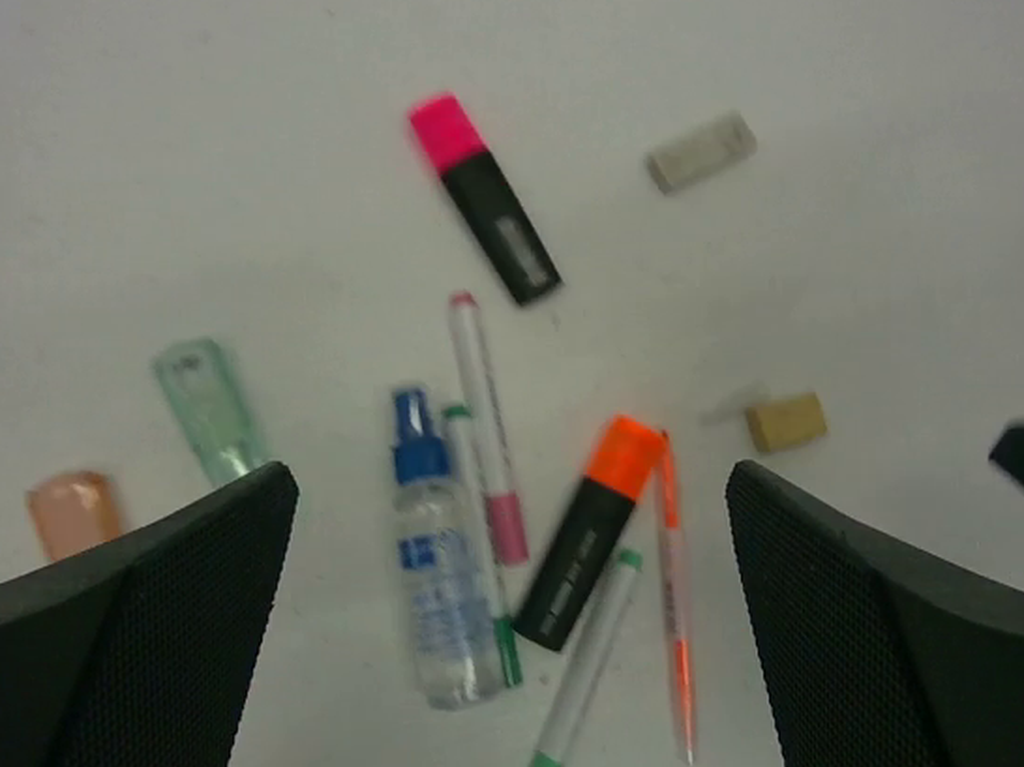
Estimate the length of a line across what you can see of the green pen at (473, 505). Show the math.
Real size ≈ 12.2 cm
Edge pixels: (453, 403), (509, 687)
Size in pixels = sqrt((509 - 453)^2 + (687 - 403)^2) = 289 px
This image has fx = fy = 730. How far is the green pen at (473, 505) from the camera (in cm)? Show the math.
Depth = focal length * real size / size in pixels = 730 * 12.2 / 289 = 30.8 cm
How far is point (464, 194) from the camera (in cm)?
33.3
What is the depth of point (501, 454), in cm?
32.1
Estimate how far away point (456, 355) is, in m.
0.333
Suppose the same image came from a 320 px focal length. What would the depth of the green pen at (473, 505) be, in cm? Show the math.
Depth = focal length * real size / size in pixels = 320 * 12.2 / 289 = 13.5 cm
